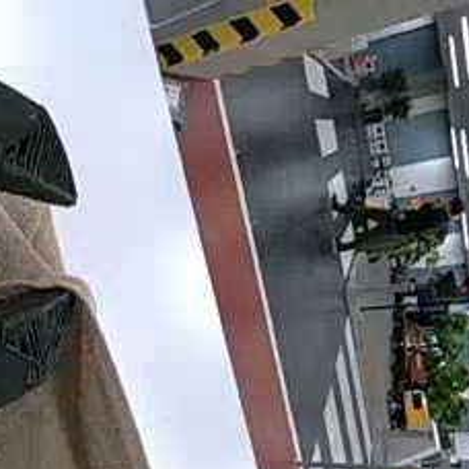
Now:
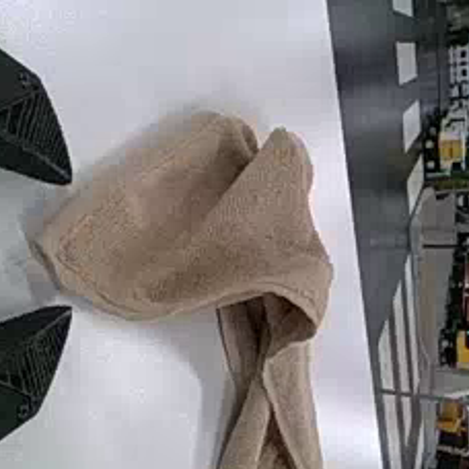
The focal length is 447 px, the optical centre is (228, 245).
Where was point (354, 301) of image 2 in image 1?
[223, 381]
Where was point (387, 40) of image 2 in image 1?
[306, 117]
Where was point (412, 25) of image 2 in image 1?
[328, 104]
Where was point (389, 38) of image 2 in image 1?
[308, 115]
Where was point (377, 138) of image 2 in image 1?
[305, 206]
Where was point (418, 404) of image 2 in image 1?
out of view
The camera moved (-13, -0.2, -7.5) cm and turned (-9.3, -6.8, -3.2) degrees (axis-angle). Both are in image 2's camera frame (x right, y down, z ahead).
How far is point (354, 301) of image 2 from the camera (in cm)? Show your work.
In image 1: (223, 381)
Lens distortion: small
With the camera's turn undone = (223, 381) rotated by (9.3, 6.8, 3.2) degrees = (270, 306)
Disparity in x = 270 − 354 = -84 px
Pixels from centre = 270 − 228 = 42 px
Depth = (focal length × move right − pixels from centre × move ahead) ÷ disparity = (447 × (-13) − 42 × (-7.5)) ÷ (-84) = (-5811 − (-315)) ÷ (-84) = -5496 ÷ (-84) = 65.4 cm
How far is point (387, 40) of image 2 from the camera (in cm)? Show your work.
In image 1: (306, 117)
Lens distortion: small
With the camera's turn undone = (306, 117) rotated by (9.3, 6.8, 3.2) degrees = (379, 35)
Disparity in x = 379 − 387 = -8 px, too small to triangulate
Estimated depth ≈ 538.0 cm
